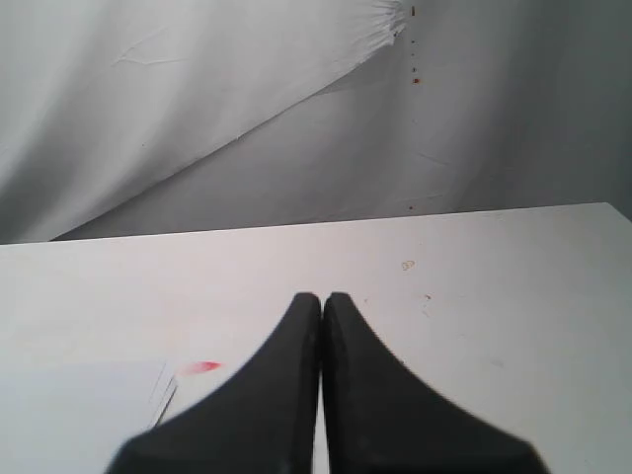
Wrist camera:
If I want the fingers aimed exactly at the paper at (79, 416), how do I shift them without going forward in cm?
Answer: left by 18.7 cm / down by 21.2 cm
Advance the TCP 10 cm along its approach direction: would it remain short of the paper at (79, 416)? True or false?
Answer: true
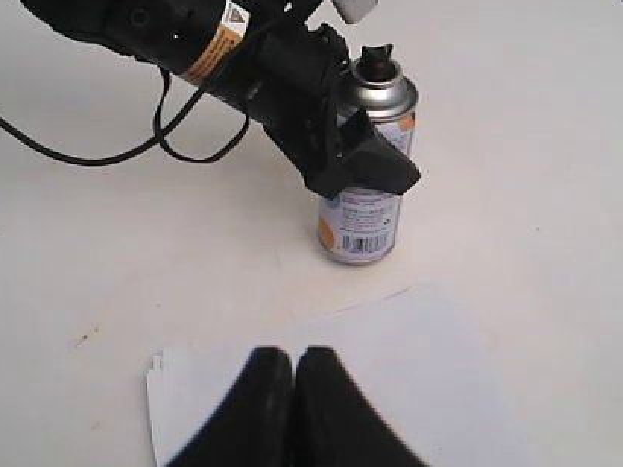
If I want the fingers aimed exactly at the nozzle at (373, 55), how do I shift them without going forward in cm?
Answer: right by 5.7 cm / up by 1.4 cm
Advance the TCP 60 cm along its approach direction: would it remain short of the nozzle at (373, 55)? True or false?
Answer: false
